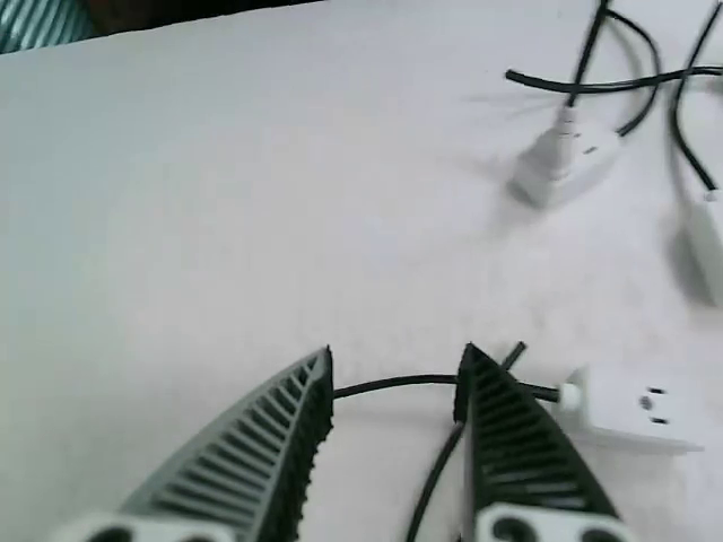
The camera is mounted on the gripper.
Question: Pick the nearer of the spot at (436, 219) and the white outlet socket block at (638, 405). Reply in plain English.
Answer: Closer: the white outlet socket block at (638, 405)

Question: Need the farther of the spot at (232, 68) and the spot at (165, 267) from the camera. Reply in plain English.
Answer: It would be the spot at (232, 68).

Question: Which is closer: the spot at (522, 519), the spot at (131, 175)? Reply in plain English.
Answer: The spot at (522, 519), by the look of it.

Question: Compute the depth of the spot at (610, 174) in camera coordinates. Reply in plain English.
Answer: Depth: 29.2 cm.

Question: Report the depth value at the spot at (664, 110). Reply in plain English.
Answer: About 31.1 cm from the camera.

